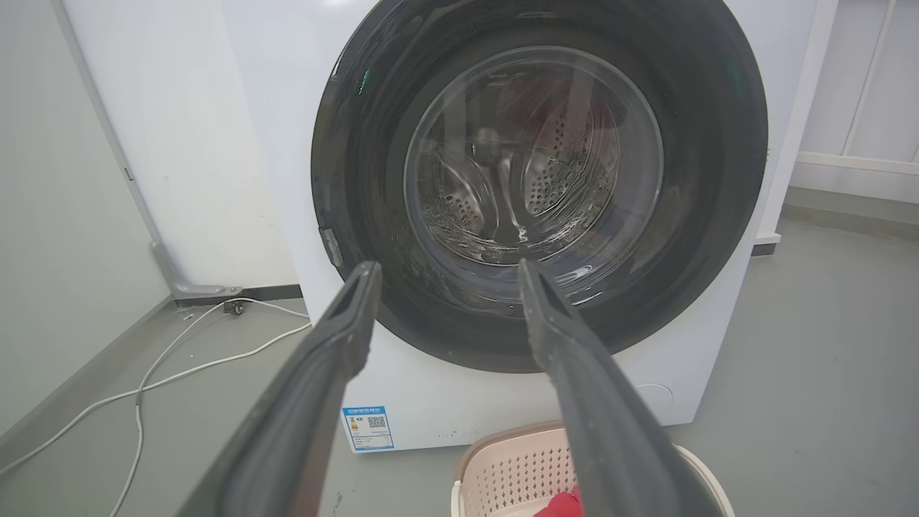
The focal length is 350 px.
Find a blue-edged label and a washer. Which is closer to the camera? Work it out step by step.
Blue-edged label: pixel (365, 418), depth ≈ 58.2 cm
Washer: pixel (540, 130), depth ≈ 42.6 cm
Comparison: 42.6 < 58.2
Answer: washer
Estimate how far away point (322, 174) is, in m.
0.372
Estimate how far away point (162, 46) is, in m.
0.840
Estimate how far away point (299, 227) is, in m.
0.429
